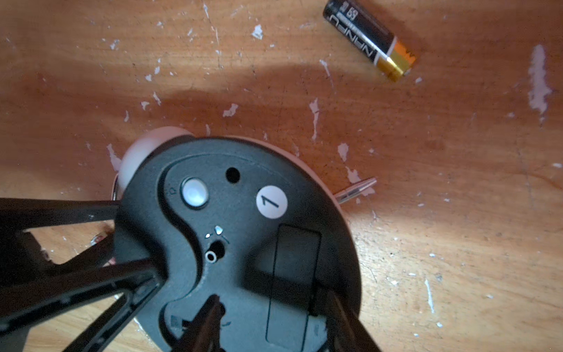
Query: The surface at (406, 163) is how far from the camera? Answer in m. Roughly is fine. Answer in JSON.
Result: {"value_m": 0.13}
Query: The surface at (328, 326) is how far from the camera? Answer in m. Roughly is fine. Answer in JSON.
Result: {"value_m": 0.10}
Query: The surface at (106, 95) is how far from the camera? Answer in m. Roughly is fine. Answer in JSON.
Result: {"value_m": 0.16}
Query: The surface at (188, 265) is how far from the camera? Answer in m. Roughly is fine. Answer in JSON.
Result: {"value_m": 0.11}
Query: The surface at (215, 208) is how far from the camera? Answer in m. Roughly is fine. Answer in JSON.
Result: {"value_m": 0.10}
